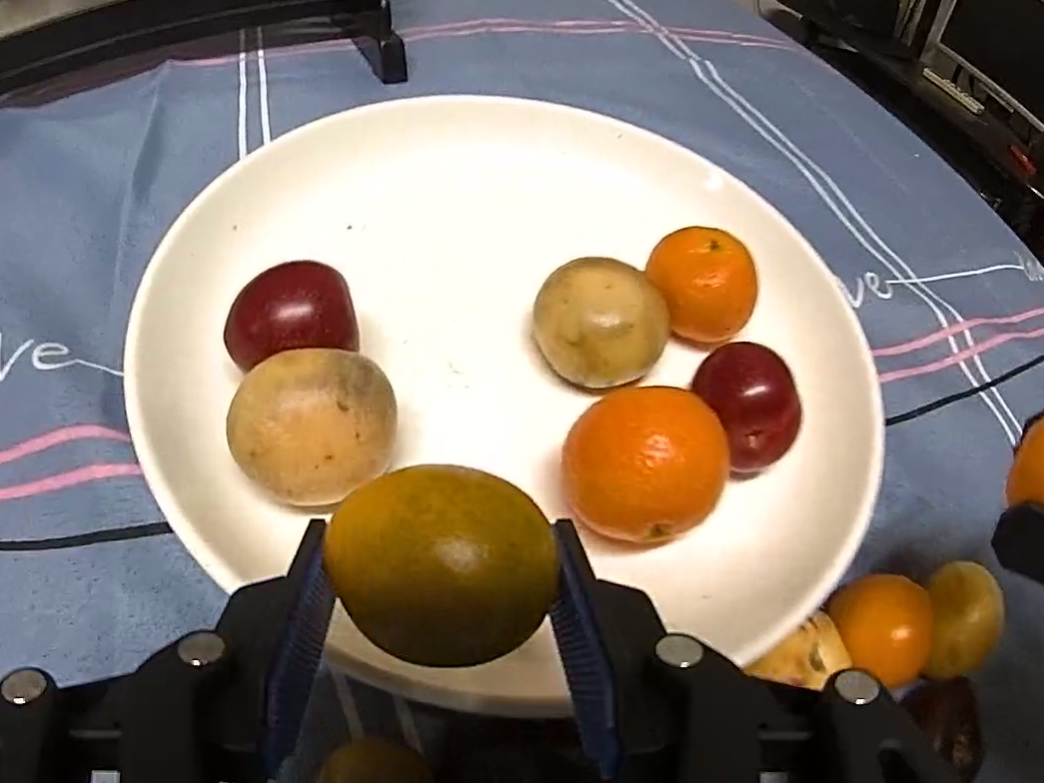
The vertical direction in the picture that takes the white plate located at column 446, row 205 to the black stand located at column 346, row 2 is up.
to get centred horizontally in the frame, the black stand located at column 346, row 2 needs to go right.
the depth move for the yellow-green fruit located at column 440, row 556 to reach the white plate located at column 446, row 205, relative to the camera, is farther
